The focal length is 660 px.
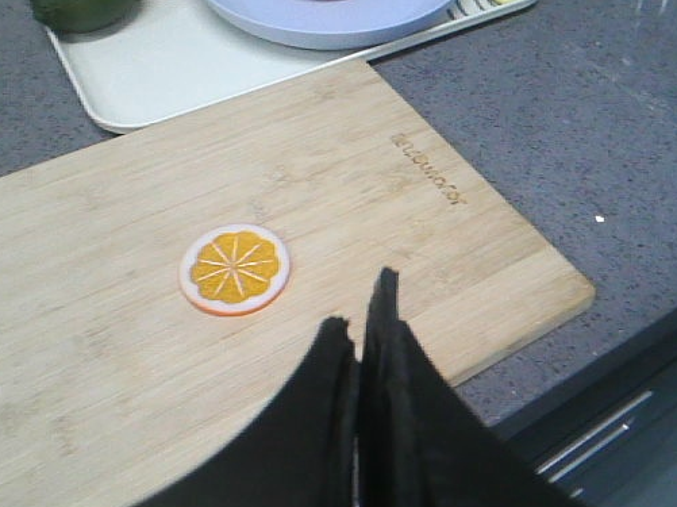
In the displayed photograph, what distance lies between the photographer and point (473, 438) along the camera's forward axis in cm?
8.1

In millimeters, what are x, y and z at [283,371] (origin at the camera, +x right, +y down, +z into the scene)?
(-26, 55, 319)

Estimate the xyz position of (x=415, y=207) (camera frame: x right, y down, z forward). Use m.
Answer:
(0.045, -0.027, 0.380)

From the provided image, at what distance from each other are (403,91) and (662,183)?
18.3 cm

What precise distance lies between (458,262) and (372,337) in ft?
0.774

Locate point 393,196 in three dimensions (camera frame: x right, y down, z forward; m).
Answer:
(0.033, -0.033, 0.386)

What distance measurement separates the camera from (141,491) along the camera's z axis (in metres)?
0.285

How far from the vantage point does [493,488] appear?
0.069 metres

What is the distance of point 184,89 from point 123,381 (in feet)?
0.759

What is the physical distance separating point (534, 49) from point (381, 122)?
157mm

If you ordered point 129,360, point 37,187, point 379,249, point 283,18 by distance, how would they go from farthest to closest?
1. point 283,18
2. point 37,187
3. point 379,249
4. point 129,360

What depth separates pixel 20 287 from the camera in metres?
0.347

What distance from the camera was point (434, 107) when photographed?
45.5cm

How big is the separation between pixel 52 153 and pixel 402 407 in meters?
0.401

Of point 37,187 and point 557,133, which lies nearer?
point 37,187

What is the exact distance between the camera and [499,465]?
74 mm

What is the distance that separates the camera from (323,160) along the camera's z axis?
407 mm

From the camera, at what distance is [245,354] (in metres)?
0.324

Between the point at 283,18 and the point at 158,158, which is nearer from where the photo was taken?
the point at 158,158

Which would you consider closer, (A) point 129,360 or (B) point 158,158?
(A) point 129,360

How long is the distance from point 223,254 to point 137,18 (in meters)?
0.268

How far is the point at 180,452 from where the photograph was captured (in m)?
0.295

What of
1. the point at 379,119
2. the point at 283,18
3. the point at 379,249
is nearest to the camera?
the point at 379,249
